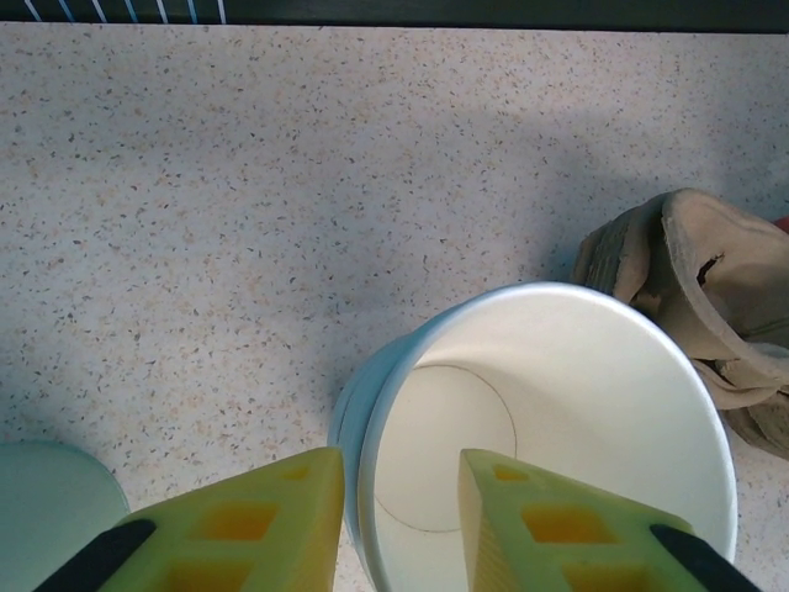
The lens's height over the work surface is 29.2 cm.
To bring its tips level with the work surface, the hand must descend 19.6 cm.
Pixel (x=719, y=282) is 7.8 cm above the work surface.
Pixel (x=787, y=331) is 10.0 cm above the work surface.
